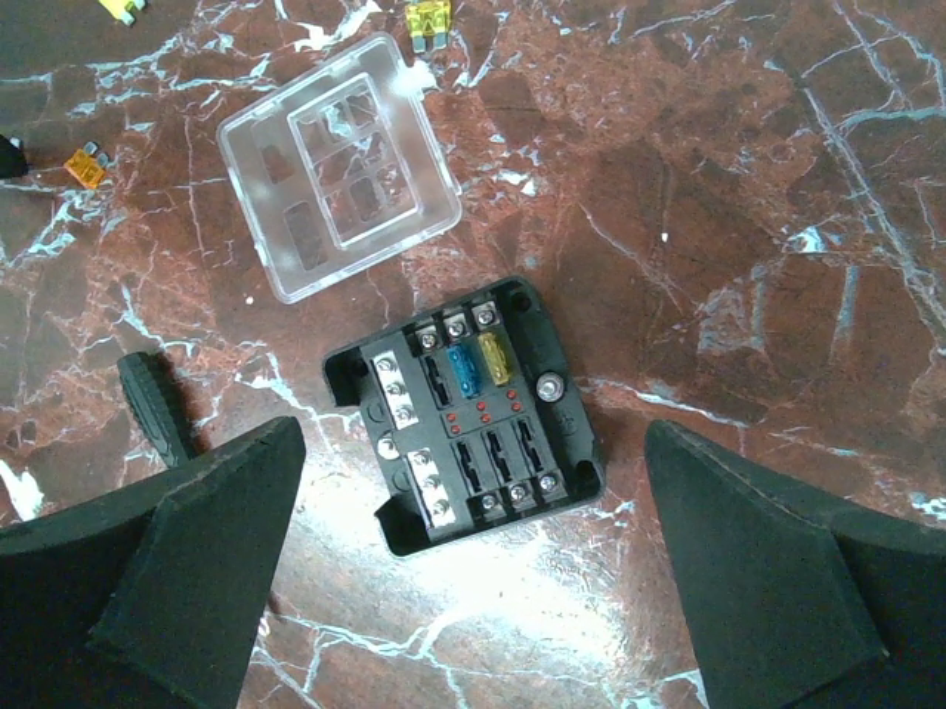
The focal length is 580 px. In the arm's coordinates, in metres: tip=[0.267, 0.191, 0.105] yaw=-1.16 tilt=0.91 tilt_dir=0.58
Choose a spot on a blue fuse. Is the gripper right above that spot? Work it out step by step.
Blue fuse: pixel (464, 370)
Going straight down, the gripper lands at: (504, 410)
Offset right in the image ≈ -0.013 m
Offset up in the image ≈ 0.015 m
Image right, in the arm's axes = (cos(yaw), sin(yaw)) = (cos(-1.16), sin(-1.16)) = (0.399, -0.917)
Image up, in the arm's axes = (-sin(yaw), cos(yaw)) = (0.917, 0.399)
Move = offset right × image right + offset up × image up = -0.013 × (0.399, -0.917) + 0.015 × (0.917, 0.399) = (0.009, 0.018) m
New position = tip + move = (0.267, 0.191) + (0.009, 0.018) = (0.276, 0.209) m
Distance to move = √(0.009² + 0.018²) = 0.02012 m
Lined up (within 0.02 m)? 0.02012 ≥ 0.02, so no
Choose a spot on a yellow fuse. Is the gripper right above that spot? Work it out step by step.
Yellow fuse: pixel (497, 365)
Going straight down, the gripper lands at: (504, 410)
Offset right in the image ≈ 0.000 m
Offset up in the image ≈ 0.017 m
Image right, in the arm's axes = (cos(yaw), sin(yaw)) = (cos(-1.16), sin(-1.16)) = (0.399, -0.917)
Image up, in the arm's axes = (-sin(yaw), cos(yaw)) = (0.917, 0.399)
Move = offset right × image right + offset up × image up = 0.000 × (0.399, -0.917) + 0.017 × (0.917, 0.399) = (0.016, 0.007) m
New position = tip + move = (0.267, 0.191) + (0.016, 0.007) = (0.283, 0.198) m
Distance to move = √(0.016² + 0.007²) = 0.017 m
Lined up (within 0.02 m)? 0.017 < 0.02, so yes
